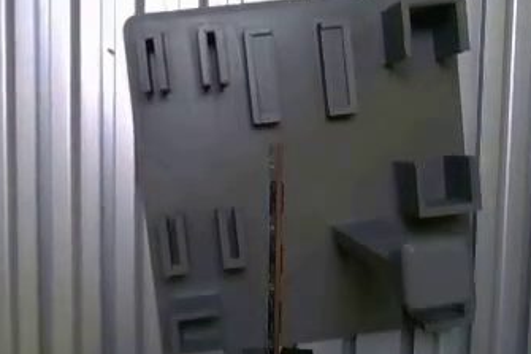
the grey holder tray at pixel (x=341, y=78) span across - 0.199m
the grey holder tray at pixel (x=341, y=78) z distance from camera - 0.383m
